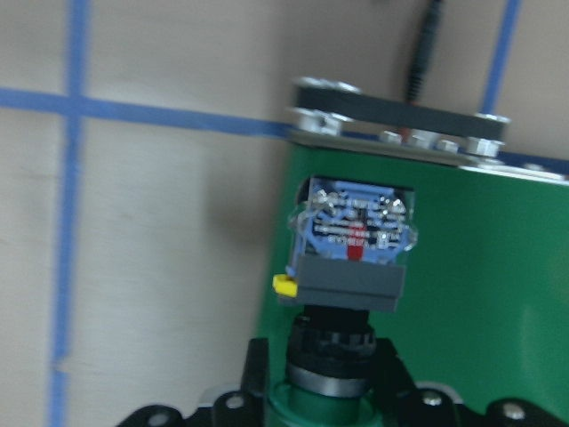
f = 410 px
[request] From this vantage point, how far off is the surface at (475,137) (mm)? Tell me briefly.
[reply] Maybe 211 mm.
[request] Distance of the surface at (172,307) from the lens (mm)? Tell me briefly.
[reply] Around 252 mm.
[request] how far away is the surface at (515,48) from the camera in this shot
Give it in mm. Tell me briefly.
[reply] Maybe 251 mm.
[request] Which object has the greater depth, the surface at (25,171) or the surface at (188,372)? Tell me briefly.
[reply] Farther: the surface at (188,372)
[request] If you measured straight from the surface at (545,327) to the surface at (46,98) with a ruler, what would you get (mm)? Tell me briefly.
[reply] Approximately 288 mm.
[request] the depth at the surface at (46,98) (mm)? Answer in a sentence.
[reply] I'd estimate 213 mm.
